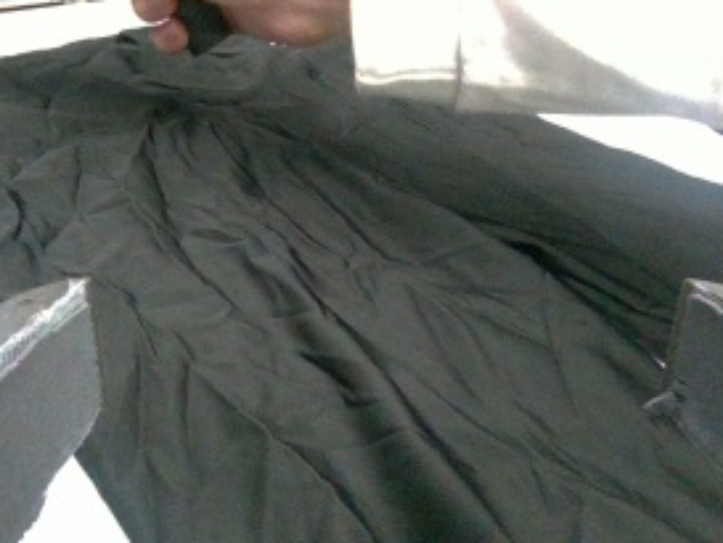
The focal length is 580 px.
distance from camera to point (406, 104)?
Looking through the camera, point (406, 104) is about 39.0 cm away.
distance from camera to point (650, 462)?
Looking through the camera, point (650, 462) is about 20.1 cm away.
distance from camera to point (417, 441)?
Looking through the camera, point (417, 441) is about 18.0 cm away.
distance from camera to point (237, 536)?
Looking through the camera, point (237, 536) is about 15.4 cm away.
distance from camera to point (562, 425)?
Looking through the camera, point (562, 425) is about 20.7 cm away.
